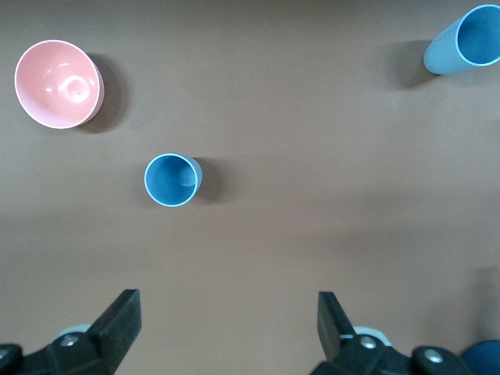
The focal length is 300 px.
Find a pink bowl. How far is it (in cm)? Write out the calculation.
Position in the image: (58, 81)
Edges: (29, 114), (87, 56)
Size in pixels = sqrt((87 - 29)^2 + (114 - 56)^2) = 82 px
True size: about 13.2 cm
Distance = focal length * true size / size in pixels = 300 * 13.2 / 82 = 48.3 cm
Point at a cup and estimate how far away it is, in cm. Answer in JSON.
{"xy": [467, 46], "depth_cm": 48.5}
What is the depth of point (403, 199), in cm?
54.8
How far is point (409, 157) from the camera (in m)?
0.536
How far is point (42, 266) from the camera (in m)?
0.580
